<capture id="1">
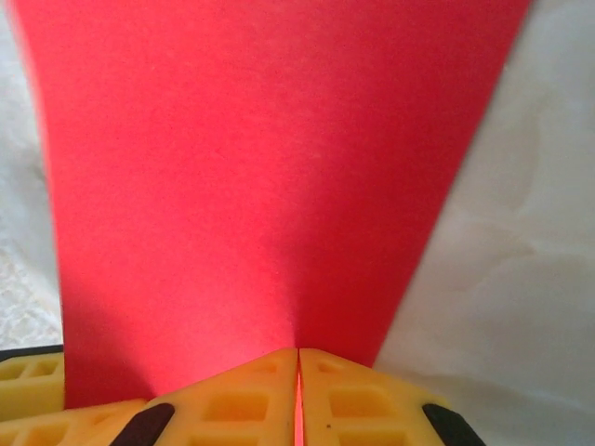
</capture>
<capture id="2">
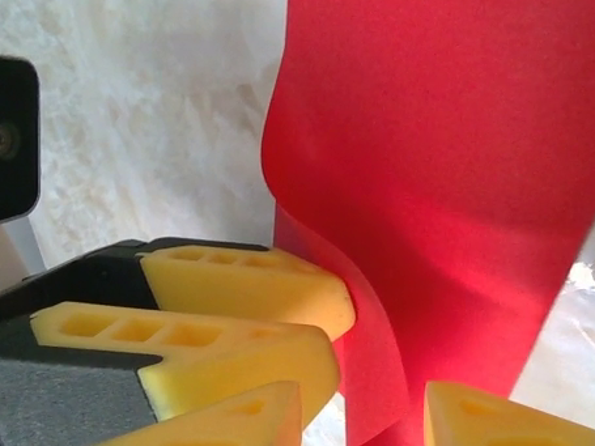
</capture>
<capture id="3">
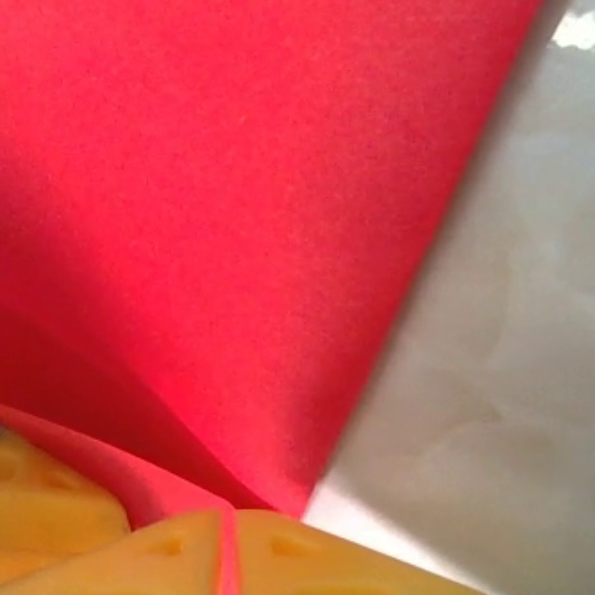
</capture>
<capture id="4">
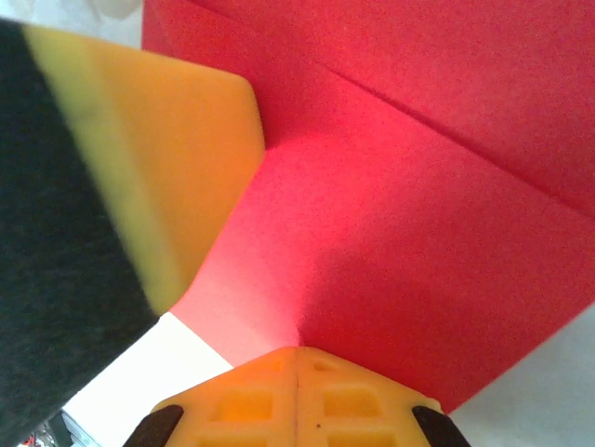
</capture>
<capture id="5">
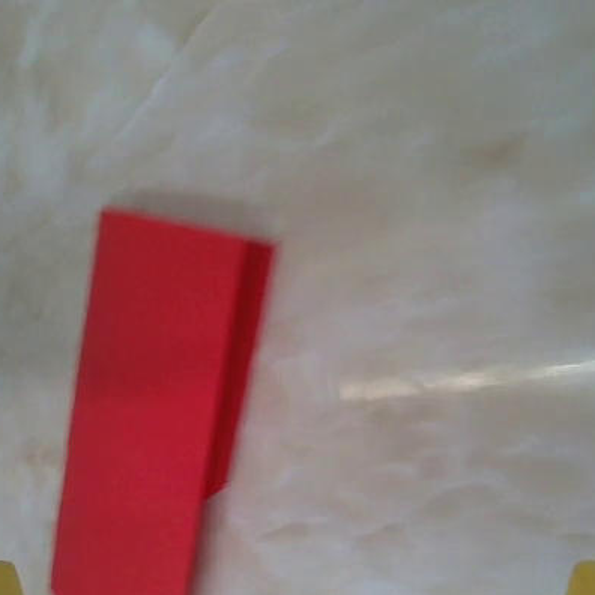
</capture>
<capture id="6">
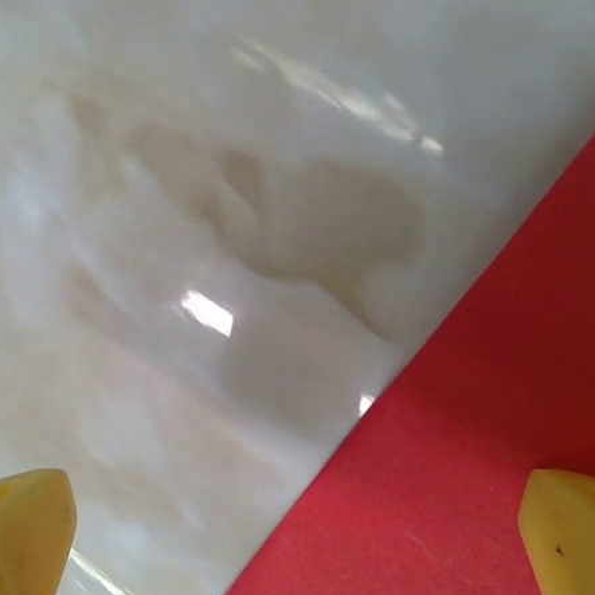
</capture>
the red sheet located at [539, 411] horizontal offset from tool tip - 0.040 m right.
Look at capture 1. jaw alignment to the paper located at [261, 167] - 0.008 m left and 0.050 m up.
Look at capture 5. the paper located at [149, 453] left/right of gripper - Left.
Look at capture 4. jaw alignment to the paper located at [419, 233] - 0.020 m right and 0.044 m up.
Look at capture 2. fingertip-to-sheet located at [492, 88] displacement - 0.025 m right, 0.050 m up and 0.033 m forward.
